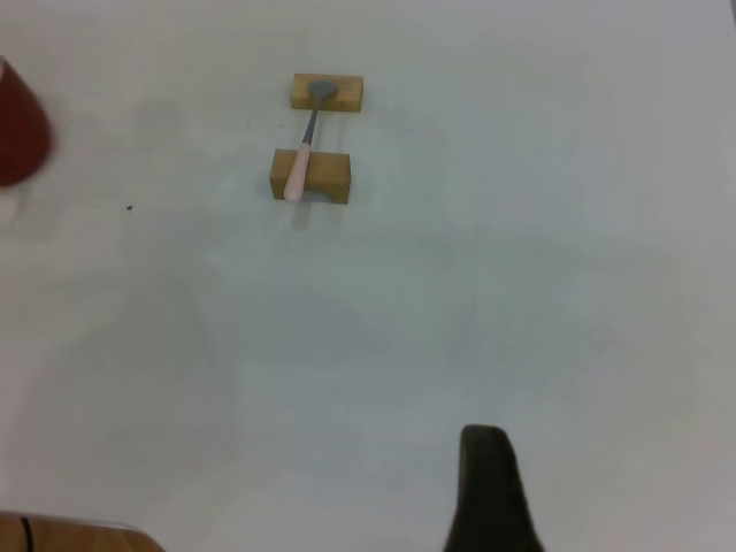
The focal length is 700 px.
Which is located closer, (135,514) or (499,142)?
(135,514)

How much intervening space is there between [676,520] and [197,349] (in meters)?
0.340

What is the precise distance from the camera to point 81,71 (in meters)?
0.627

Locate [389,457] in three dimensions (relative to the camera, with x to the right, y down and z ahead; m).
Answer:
(0.018, 0.117, 0.468)

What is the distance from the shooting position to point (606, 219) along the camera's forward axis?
1.844 ft

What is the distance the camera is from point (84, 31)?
65.1 cm

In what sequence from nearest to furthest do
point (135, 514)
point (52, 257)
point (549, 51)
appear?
point (135, 514), point (52, 257), point (549, 51)

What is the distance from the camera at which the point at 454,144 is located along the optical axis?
23.47 inches

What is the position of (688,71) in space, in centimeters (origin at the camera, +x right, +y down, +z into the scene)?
(29.6, -19.1, 64.0)

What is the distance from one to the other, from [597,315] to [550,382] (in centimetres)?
6.7

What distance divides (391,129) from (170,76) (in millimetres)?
204

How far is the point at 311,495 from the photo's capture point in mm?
456

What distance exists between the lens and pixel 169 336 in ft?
1.667

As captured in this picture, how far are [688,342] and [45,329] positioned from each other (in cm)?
46.5

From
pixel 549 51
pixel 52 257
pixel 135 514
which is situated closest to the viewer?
pixel 135 514

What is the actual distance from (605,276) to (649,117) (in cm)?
17.1

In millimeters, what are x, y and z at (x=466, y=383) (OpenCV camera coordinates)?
(74, 72, 494)

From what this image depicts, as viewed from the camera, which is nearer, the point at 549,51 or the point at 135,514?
the point at 135,514

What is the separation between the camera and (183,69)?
0.631 m

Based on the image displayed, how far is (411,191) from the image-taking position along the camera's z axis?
57.2 centimetres

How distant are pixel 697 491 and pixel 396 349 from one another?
0.715 ft

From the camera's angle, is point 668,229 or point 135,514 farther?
point 668,229

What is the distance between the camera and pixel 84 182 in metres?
0.570
